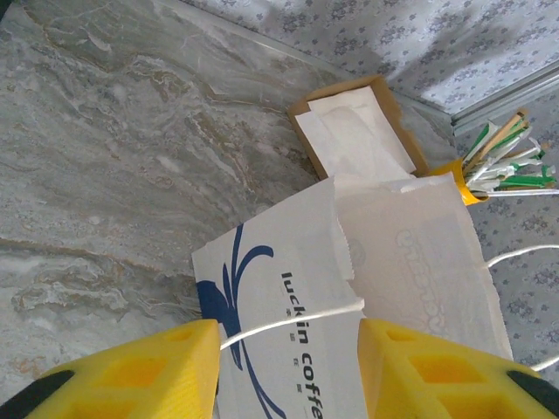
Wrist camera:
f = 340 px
Depth estimate for point [163, 156], please. Answer: About 44.8 cm.
Now determine: point [507, 271] or point [96, 334], which is farther from the camera? Answer: Point [507, 271].
what depth is point [284, 66] at Answer: About 60.4 cm.
Point [531, 327] is how far from point [35, 165]? Answer: About 92.0 cm.
